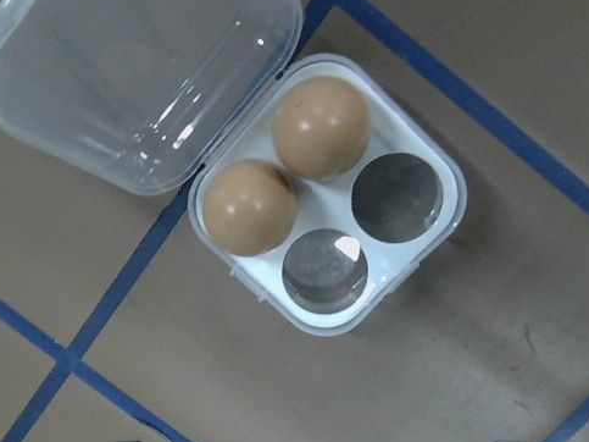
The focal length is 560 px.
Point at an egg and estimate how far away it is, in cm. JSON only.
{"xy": [249, 205], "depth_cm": 23.6}
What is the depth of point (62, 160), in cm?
29.8
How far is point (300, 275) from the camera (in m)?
0.282
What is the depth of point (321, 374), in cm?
31.1
